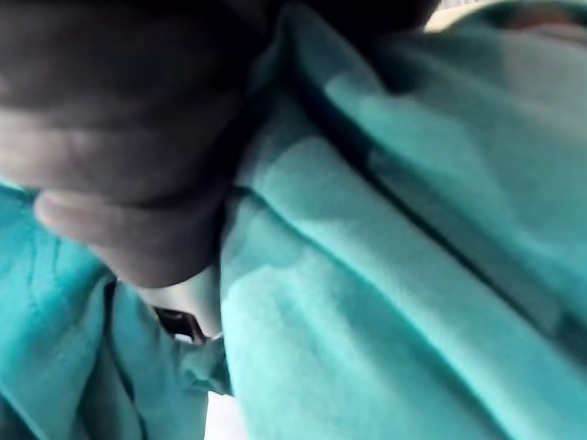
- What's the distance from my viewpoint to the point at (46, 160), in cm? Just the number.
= 5.3
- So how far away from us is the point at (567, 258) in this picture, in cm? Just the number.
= 4.5
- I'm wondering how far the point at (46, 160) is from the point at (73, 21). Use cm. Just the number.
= 2.5
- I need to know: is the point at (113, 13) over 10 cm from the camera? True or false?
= false
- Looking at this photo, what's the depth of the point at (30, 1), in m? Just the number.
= 0.037
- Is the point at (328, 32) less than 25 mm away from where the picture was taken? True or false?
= false
